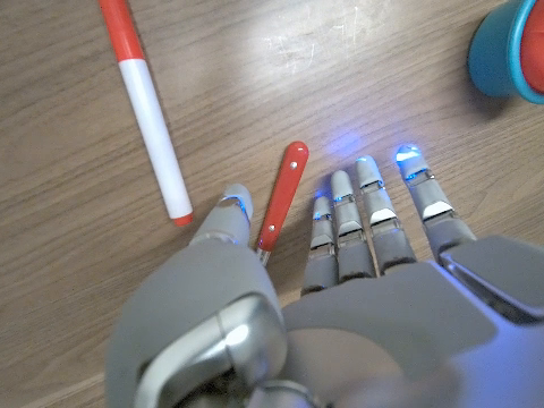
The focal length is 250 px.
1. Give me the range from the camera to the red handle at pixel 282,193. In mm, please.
Roughly 198 millimeters
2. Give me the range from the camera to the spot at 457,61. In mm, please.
Roughly 193 millimeters
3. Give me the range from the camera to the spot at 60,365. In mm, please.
Roughly 232 millimeters
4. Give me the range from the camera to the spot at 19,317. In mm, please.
Roughly 217 millimeters
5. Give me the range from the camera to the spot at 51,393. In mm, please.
Roughly 238 millimeters
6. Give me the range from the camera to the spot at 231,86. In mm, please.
Roughly 185 millimeters
